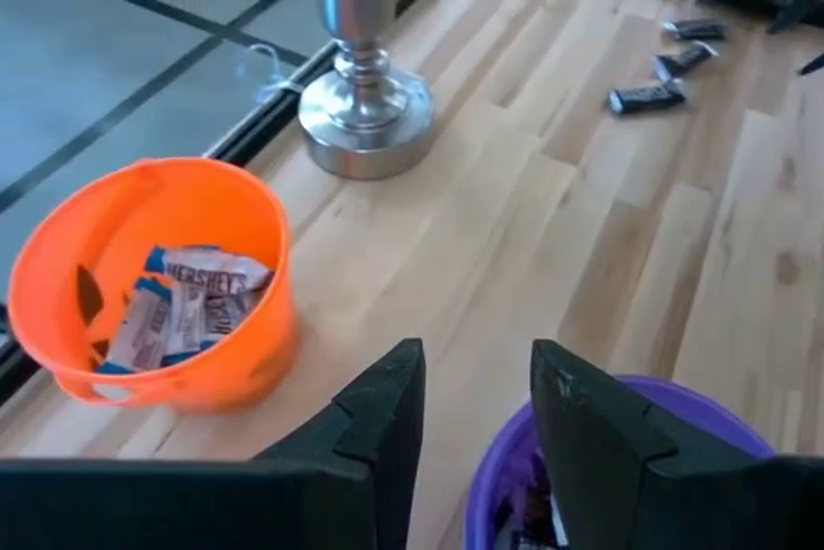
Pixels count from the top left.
The lateral move that lines the hand up with the orange cup is 18.5 centimetres left.
Moving straight along its axis, the tool tip reaches the level of the orange cup after 22.7 centimetres.
